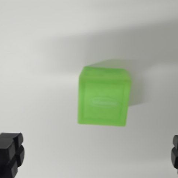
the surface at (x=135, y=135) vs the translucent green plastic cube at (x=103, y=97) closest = The translucent green plastic cube at (x=103, y=97).
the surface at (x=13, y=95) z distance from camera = 25.9cm.
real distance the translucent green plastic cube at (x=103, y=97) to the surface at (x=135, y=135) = 10.3cm.
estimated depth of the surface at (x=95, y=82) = 19.1cm.
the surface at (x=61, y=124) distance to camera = 26.6cm.
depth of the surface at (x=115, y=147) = 27.1cm.
